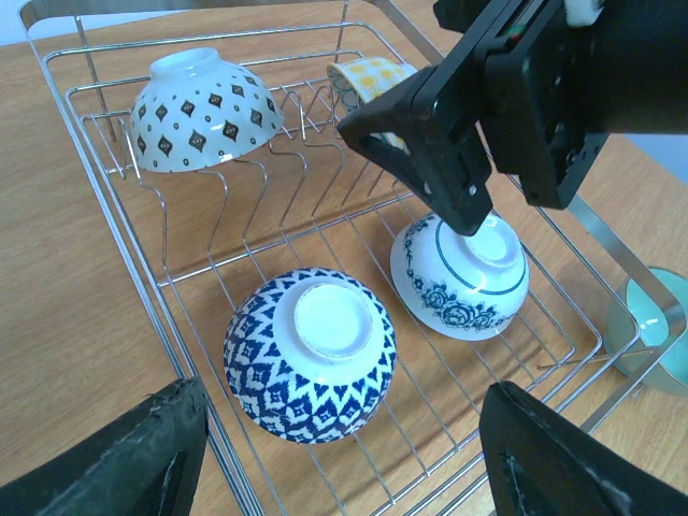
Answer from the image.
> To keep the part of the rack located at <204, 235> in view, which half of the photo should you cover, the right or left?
right
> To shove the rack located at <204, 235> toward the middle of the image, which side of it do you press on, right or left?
left
